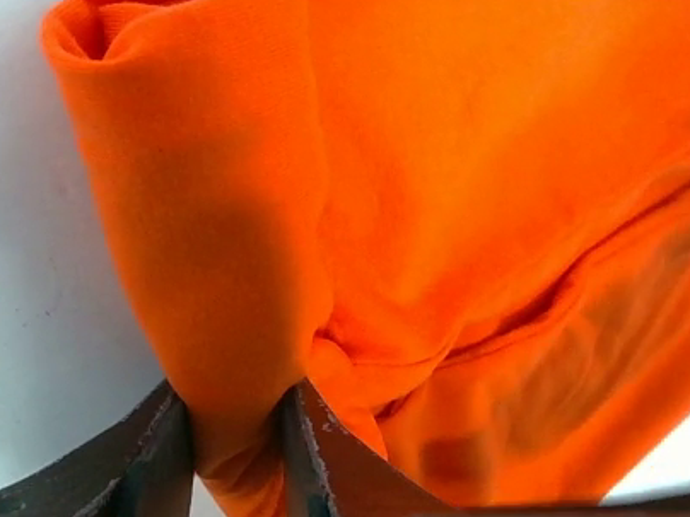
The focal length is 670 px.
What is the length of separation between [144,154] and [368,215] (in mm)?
59

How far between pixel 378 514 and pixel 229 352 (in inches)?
2.33

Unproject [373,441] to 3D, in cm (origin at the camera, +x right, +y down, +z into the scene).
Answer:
(0.7, 4.8, 17.4)

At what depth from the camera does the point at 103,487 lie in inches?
3.04

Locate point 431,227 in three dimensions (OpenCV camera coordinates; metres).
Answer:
(0.020, -0.007, 0.163)

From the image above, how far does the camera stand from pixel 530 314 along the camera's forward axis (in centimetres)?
20.1

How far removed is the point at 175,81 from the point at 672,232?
0.555 ft

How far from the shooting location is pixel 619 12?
0.590ft

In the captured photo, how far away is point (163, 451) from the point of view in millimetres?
99

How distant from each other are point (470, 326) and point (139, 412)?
103 mm

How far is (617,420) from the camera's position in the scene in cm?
23.7

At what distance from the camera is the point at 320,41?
0.441 feet

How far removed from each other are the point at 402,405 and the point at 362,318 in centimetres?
3.5

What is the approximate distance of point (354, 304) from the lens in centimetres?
15.6

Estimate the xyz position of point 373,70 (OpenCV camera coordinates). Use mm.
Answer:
(5, -39, 143)

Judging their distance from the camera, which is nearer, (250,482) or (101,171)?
(101,171)

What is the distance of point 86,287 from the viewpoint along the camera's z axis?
5.02 inches

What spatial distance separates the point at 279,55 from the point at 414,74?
4.4 centimetres

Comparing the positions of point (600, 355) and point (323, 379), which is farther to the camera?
point (600, 355)

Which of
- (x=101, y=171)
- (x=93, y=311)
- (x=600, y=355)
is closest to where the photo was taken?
(x=101, y=171)

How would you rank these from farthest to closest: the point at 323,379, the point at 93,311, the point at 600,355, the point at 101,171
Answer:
the point at 600,355 → the point at 323,379 → the point at 93,311 → the point at 101,171

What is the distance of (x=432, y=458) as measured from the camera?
0.196 m

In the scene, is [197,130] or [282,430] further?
[282,430]
